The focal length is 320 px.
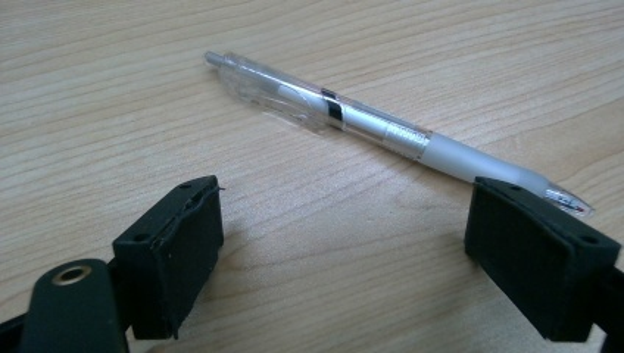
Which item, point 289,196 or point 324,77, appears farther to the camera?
point 324,77

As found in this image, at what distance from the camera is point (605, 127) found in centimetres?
12.5

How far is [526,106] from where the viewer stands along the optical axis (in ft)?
0.429

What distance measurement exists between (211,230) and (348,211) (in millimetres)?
47

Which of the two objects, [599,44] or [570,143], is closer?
[570,143]

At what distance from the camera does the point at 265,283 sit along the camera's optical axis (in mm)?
99

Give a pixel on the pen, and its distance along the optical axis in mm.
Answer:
(383,133), 116 mm

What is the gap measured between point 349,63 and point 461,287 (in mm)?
100

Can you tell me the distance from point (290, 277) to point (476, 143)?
0.282 feet

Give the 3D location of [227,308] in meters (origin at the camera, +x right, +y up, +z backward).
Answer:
(-0.025, -0.040, -0.096)

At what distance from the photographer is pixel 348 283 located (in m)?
0.099

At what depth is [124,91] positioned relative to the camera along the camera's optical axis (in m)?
0.134

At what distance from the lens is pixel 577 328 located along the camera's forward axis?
6.3 centimetres

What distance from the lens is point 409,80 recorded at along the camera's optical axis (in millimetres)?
138

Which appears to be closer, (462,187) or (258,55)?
(462,187)

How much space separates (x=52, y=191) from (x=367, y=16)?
0.504 ft

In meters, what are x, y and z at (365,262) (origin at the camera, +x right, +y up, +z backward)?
(0.018, -0.028, -0.102)

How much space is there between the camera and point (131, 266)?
0.201ft
